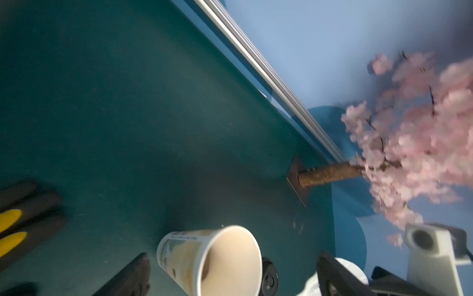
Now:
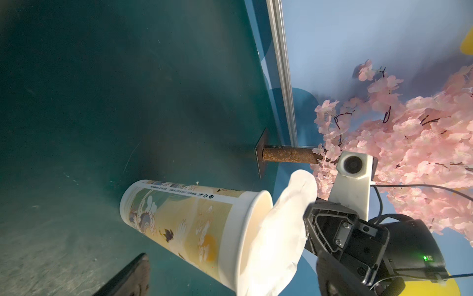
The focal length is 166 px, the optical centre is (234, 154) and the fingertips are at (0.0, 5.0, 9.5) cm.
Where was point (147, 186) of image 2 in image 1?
[169, 236]
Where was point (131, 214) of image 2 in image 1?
[160, 260]
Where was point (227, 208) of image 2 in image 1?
[198, 246]
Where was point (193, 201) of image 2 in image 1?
[185, 244]
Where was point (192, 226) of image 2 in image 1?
[182, 263]
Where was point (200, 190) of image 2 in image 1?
[193, 234]
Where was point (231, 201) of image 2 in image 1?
[202, 240]
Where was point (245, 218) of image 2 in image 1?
[204, 252]
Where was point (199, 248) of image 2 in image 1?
[184, 280]
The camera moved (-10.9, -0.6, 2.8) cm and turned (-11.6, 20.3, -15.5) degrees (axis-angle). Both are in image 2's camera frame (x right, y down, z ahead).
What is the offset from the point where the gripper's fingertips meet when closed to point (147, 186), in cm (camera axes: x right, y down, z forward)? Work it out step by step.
In image 1: (169, 236)
Lens distortion: small
Without the rotation = (169, 236) rotated by (11.6, -20.3, 15.5) degrees = (75, 181)
Shift in x = 75 - 147 = -72 px
Pixels from centre = 75 - 234 = -159 px
Depth = (focal length * move right - pixels from centre * move ahead) / shift = (166 * (-10.9) - (-159) * 2.8) / (-72) = (-1809.4 - (-445.2)) / (-72) = -1364.2 / (-72) = 18.9 cm
Right of the camera ≈ -9.9 cm
Down from the camera ≈ 3.4 cm
From the fingertips = (right, down, depth) - fingertips = (-9.9, 3.4, 18.9) - (0.0, 5.0, 9.5) = (-9.9, -1.6, 9.4) cm
Between the fingers? no
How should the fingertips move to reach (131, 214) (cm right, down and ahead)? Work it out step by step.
In image 1: (160, 260)
Lens distortion: small
Without the rotation = (160, 260) rotated by (11.6, -20.3, 15.5) degrees = (57, 205)
Shift in x = 57 - 131 = -74 px
Pixels from centre = 57 - 234 = -177 px
Depth = (focal length * move right - pixels from centre * move ahead) / shift = (166 * (-10.9) - (-177) * 2.8) / (-74) = (-1809.4 - (-495.6)) / (-74) = -1313.8 / (-74) = 17.8 cm
Right of the camera ≈ -11.1 cm
Down from the camera ≈ 6.0 cm
From the fingertips = (right, down, depth) - fingertips = (-11.1, 6.0, 17.8) - (0.0, 5.0, 9.5) = (-11.1, 1.0, 8.3) cm
Between the fingers? no
